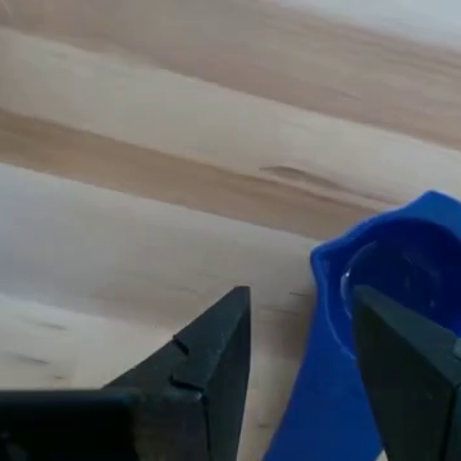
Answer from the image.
(1) Which direction, left or right, aligns the end effector with the dark blue measuring cup?
Solution: Right
(2) Give the along-axis distance from the fingertip plane to the dark blue measuring cup. (Unit: metres)
Solution: 0.033m
